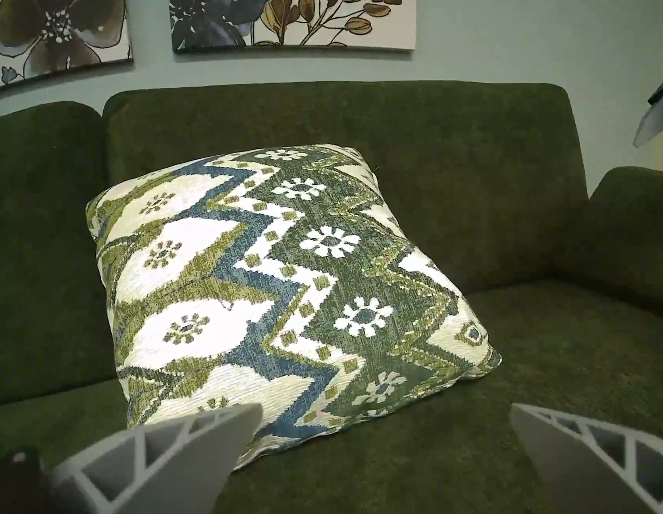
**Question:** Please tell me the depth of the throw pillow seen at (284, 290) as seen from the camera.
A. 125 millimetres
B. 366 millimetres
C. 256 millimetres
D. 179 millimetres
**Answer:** B. 366 millimetres

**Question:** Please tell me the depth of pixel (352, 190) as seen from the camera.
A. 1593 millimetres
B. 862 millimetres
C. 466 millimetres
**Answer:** C. 466 millimetres

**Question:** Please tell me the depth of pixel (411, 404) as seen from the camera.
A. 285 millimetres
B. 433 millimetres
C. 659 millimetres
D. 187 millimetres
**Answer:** B. 433 millimetres

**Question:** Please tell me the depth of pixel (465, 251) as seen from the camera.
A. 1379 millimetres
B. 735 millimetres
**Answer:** B. 735 millimetres

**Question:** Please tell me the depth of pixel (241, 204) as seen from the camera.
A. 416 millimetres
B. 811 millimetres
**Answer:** A. 416 millimetres

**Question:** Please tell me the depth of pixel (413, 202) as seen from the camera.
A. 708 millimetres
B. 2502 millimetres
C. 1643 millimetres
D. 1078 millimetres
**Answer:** A. 708 millimetres

